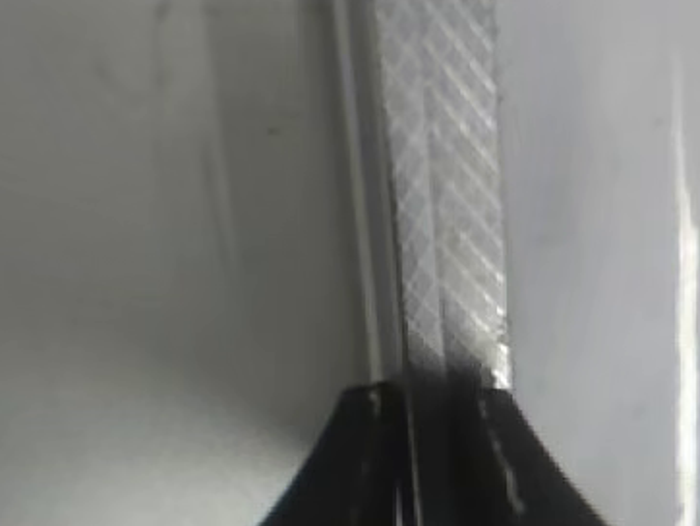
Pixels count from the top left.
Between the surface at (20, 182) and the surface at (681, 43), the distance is 88 millimeters.
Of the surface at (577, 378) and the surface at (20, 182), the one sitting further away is the surface at (577, 378).
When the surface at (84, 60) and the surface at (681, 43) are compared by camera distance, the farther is the surface at (681, 43).
